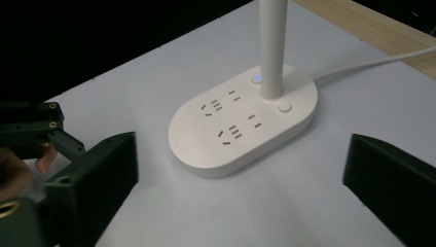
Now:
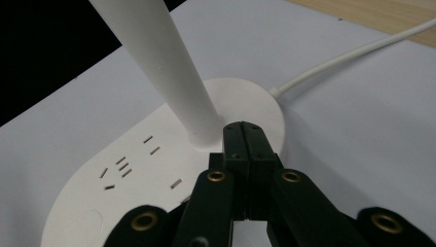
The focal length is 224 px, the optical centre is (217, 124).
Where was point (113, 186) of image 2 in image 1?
[211, 114]
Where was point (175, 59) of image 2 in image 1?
[281, 47]
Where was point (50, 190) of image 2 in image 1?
[151, 118]
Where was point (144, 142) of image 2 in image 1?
[229, 93]
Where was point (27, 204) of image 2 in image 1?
[134, 123]
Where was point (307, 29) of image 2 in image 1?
[338, 42]
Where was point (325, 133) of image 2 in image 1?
[338, 107]
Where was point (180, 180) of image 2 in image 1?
[253, 115]
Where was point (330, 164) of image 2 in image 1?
[339, 124]
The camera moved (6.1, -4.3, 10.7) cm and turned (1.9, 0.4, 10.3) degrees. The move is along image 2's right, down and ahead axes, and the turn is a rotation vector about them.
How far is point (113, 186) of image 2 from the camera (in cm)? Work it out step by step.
Match in image 1: (211, 114)
Lens distortion: small
Without the rotation = (211, 114) rotated by (-1.9, -0.4, -10.3) degrees = (208, 123)
Parallax in x = 208 − 113 = 95 px
Pixels from centre = 208 − 217 = -9 px
Depth = (focal length × move right − pixels from centre × move ahead) / parallax = (224 × 6.1 − (-9) × 10.7) / 95 = (1366.4 − (-96.3)) / 95 = 1462.7 / 95 = 15.4 cm
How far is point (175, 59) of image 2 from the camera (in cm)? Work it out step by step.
Match in image 1: (281, 47)
Lens distortion: small
Without the rotation = (281, 47) rotated by (-1.9, -0.4, -10.3) degrees = (265, 45)
Parallax in x = 265 − 175 = 90 px
Pixels from centre = 265 − 217 = 48 px
Depth = (focal length × move right − pixels from centre × move ahead) / parallax = (224 × 6.1 − 48 × 10.7) / 90 = (1366.4 − 513.6) / 90 = 852.8 / 90 = 9.5 cm
